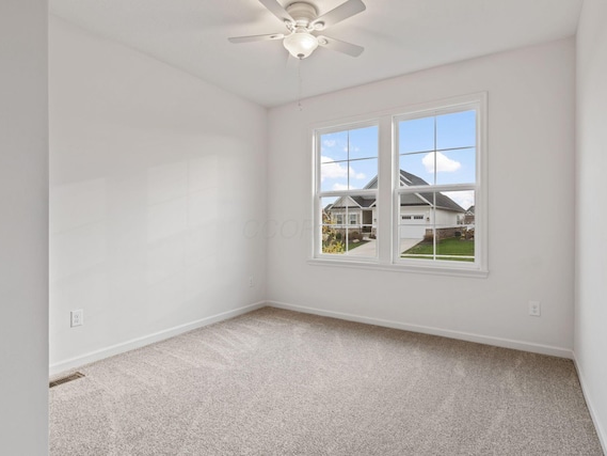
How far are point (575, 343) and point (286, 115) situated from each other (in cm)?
380

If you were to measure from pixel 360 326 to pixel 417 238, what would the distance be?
1.13 metres

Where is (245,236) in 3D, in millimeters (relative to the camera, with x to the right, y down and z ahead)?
(-712, 106, 4392)

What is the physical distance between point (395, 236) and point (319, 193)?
1.10 metres

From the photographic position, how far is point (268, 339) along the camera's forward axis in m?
3.44

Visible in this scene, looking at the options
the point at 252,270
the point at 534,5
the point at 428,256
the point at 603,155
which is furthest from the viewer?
the point at 252,270

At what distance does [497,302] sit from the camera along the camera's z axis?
3.21 m

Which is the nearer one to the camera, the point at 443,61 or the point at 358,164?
the point at 443,61

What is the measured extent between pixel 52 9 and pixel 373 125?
297cm

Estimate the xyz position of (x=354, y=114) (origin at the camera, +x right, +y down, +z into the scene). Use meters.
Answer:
(0.58, -1.28, 3.99)

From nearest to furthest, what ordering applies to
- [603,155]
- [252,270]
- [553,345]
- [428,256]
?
[603,155] < [553,345] < [428,256] < [252,270]

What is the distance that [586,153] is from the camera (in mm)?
2360

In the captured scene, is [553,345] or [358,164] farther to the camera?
[358,164]

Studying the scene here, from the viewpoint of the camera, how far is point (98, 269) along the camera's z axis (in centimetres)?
294

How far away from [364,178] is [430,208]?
84 cm

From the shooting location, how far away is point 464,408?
2151mm

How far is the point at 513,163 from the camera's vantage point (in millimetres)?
3115

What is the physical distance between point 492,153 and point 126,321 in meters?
3.63

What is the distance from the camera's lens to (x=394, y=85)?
3.73 m

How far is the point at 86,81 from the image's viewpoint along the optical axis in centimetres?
284

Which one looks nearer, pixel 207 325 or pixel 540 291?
pixel 540 291

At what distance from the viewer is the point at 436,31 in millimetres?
2812

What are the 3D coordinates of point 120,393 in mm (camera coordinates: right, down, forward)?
(-1213, 1094, 2359)
